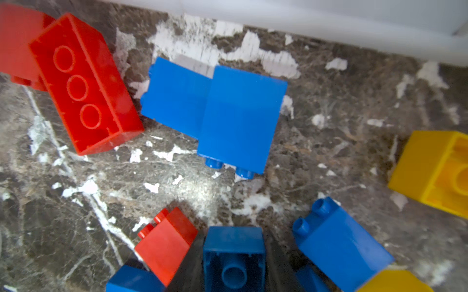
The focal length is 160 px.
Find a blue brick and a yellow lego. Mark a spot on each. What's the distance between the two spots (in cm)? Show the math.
Blue brick: at (332, 239), depth ≈ 8.8 cm
Yellow lego: at (424, 178), depth ≈ 7.5 cm
Gap across the image ≈ 4.8 cm
Depth gap = 8.8 - 7.5 = 1.3 cm
Total distance = √(gap across the image² + depth gap²) = √(4.8² + 1.3²) = 5.0 cm
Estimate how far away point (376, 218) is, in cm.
9.9
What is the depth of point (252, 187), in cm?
10.7
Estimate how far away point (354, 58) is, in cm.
9.2
